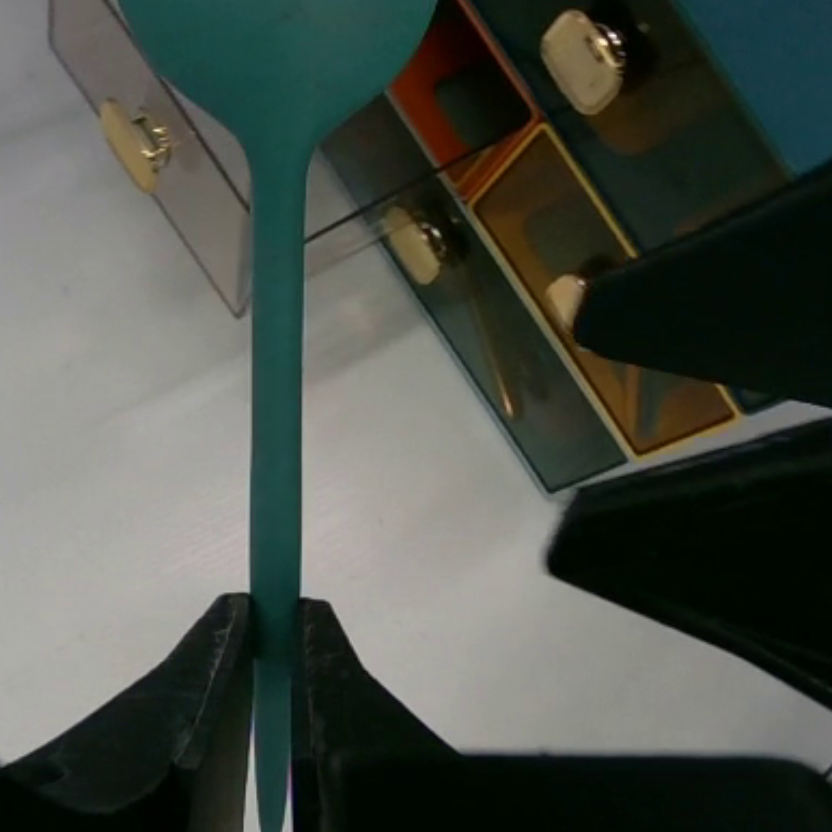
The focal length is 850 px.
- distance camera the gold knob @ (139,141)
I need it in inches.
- I'd estimate 13.5 inches.
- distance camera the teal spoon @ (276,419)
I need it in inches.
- I'd estimate 5.0 inches.
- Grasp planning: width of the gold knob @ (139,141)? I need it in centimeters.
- 2.2 centimeters, roughly.
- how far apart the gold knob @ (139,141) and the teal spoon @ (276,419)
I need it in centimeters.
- Roughly 26.5 centimeters.
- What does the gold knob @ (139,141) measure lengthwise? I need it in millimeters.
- I'd say 33 millimeters.
